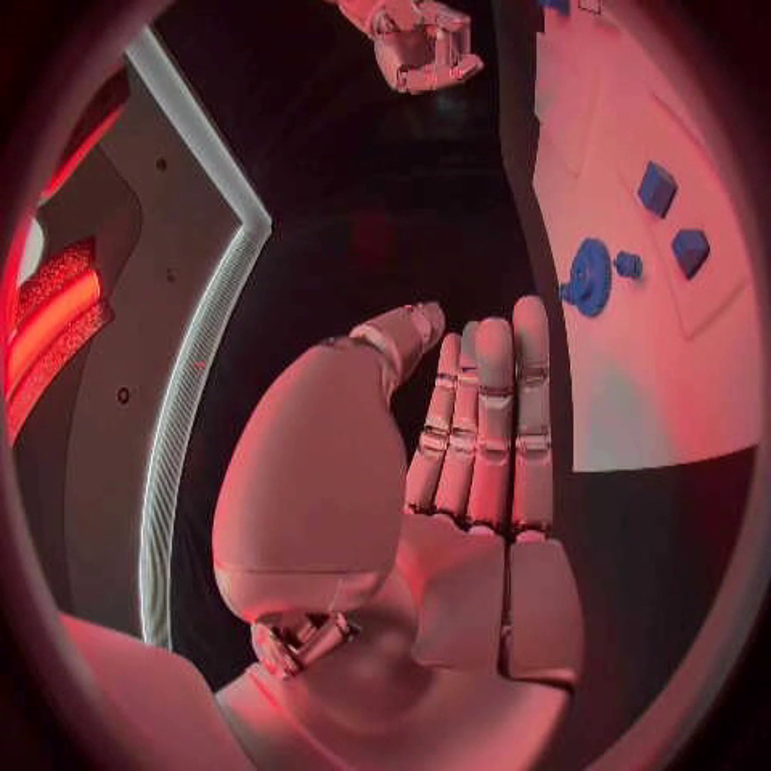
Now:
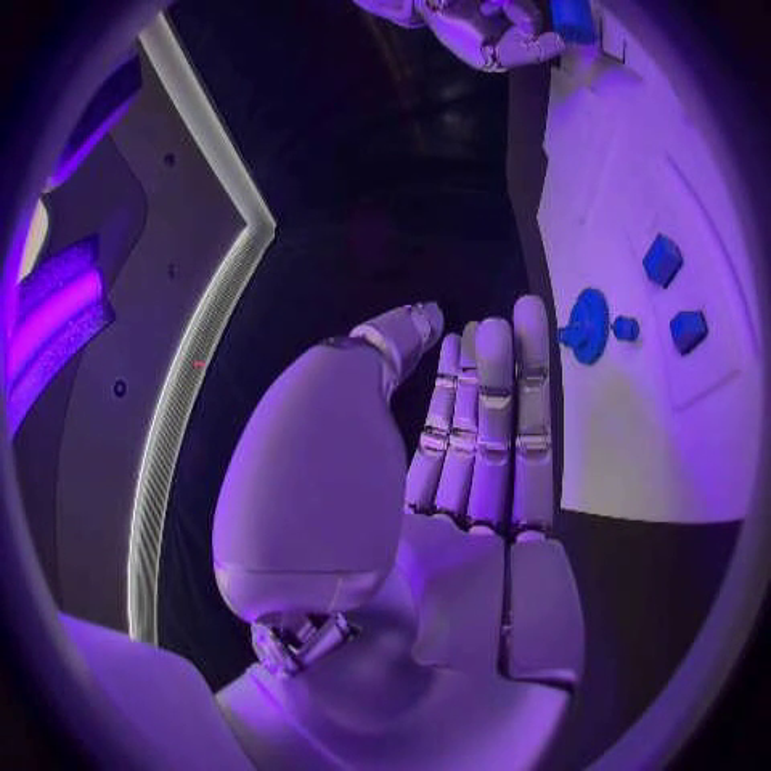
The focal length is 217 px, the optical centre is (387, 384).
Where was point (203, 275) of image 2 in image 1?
[201, 276]
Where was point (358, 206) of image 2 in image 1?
[354, 195]
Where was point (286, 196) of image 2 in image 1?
[281, 192]
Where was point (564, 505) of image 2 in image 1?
[576, 469]
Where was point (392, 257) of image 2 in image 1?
[390, 242]
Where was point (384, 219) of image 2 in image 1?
[380, 205]
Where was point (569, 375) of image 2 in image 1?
[573, 332]
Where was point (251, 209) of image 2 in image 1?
[246, 207]
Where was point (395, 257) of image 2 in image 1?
[393, 242]
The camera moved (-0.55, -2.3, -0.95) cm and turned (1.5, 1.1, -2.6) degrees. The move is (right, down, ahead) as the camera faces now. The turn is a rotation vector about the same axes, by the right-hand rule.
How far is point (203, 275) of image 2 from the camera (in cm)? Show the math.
Match in image 1: (201, 276)
Lens distortion: too large to triangulate
Depth ~ 101.2 cm
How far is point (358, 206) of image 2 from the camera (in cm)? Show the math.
Match in image 1: (354, 195)
Lens distortion: too large to triangulate
Depth ~ 99.6 cm
